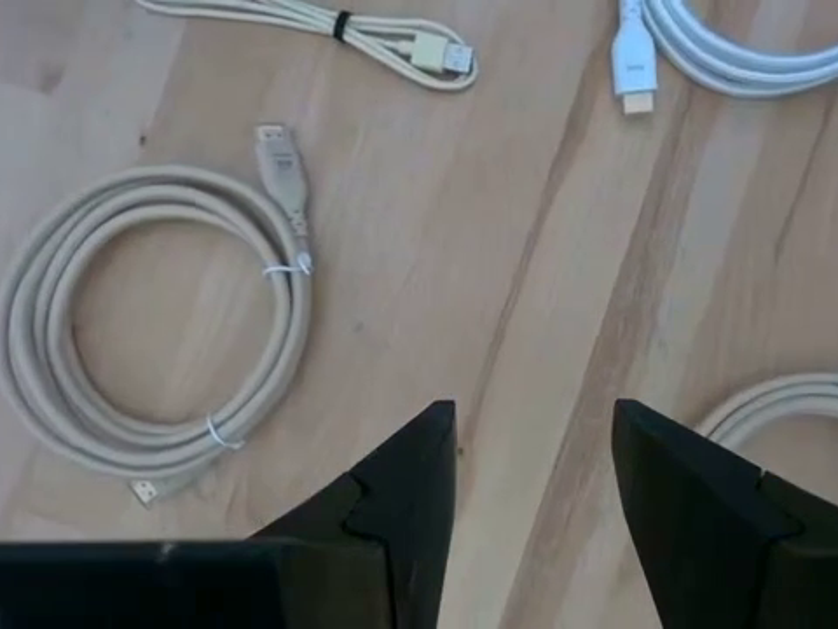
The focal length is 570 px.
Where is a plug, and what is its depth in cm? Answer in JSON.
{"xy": [632, 46], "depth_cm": 26.3}
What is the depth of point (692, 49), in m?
0.26
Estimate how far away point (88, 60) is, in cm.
26.5
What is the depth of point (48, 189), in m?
0.27
